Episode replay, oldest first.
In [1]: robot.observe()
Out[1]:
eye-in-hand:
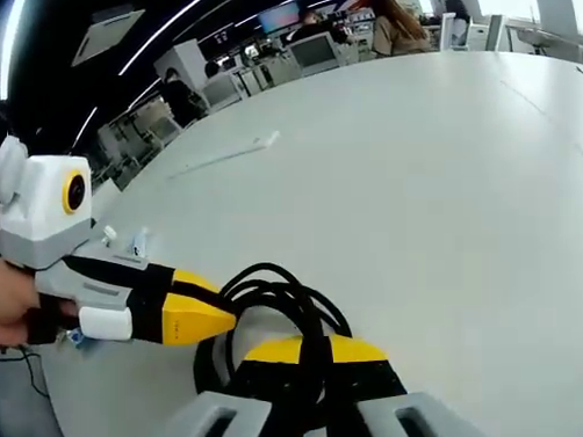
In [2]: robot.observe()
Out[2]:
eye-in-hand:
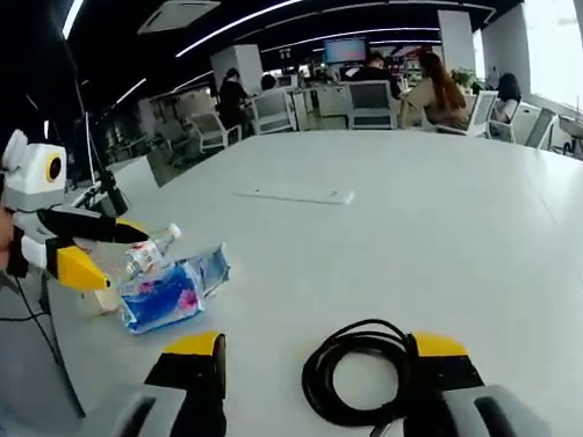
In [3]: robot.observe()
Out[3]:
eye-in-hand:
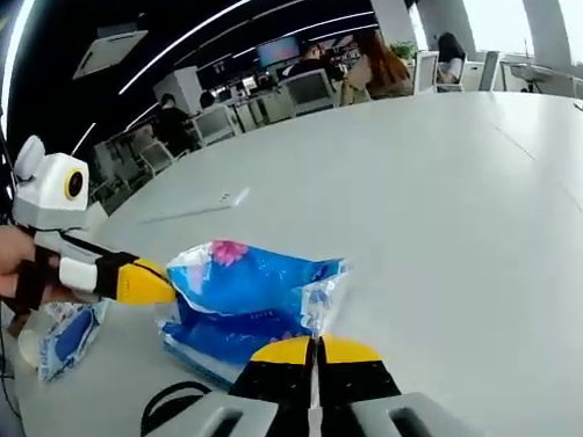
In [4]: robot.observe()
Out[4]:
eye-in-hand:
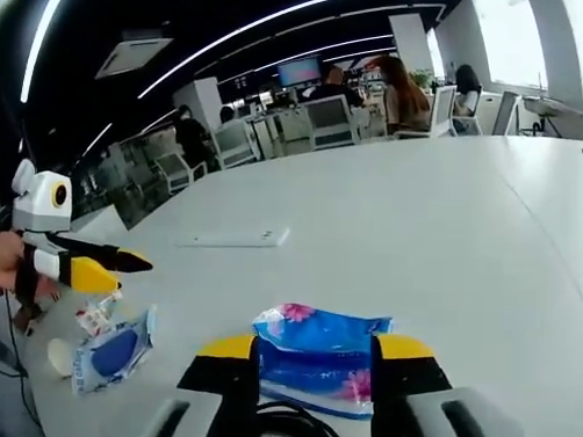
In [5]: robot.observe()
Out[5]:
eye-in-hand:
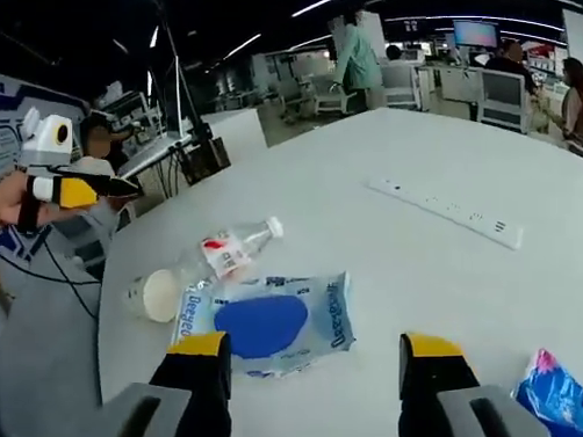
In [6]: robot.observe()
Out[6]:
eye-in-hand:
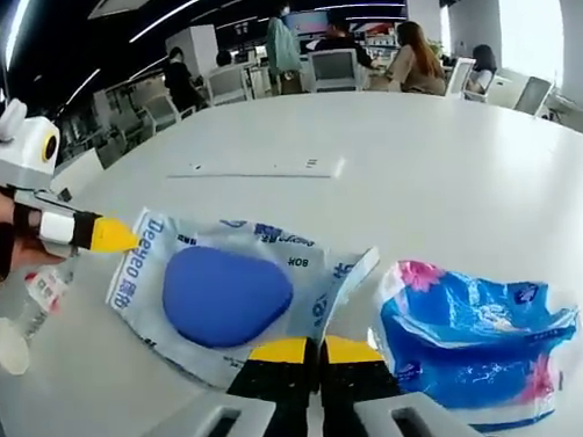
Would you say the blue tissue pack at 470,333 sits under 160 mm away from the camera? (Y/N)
Y
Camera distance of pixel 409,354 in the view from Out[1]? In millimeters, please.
104
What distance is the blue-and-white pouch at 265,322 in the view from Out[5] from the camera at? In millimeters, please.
250
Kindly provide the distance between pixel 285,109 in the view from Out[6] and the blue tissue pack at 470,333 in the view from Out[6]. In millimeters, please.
662
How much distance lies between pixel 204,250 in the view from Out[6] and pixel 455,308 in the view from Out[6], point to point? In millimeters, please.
192
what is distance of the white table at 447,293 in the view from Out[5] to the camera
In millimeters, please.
221
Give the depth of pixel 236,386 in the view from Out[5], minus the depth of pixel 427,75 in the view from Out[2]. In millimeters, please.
-1293
